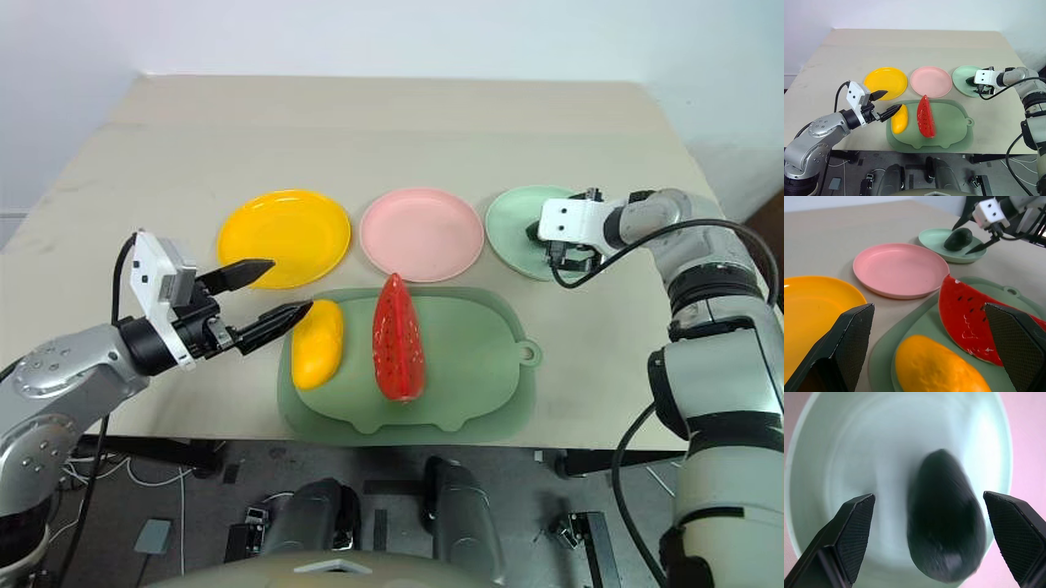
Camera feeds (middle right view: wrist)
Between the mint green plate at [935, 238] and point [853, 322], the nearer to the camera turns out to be point [853, 322].
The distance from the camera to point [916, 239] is 0.471 m.
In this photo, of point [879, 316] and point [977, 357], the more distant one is point [879, 316].
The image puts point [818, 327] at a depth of 0.209 m.
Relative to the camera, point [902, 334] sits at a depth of 0.217 m.
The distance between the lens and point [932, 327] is 0.227 m.
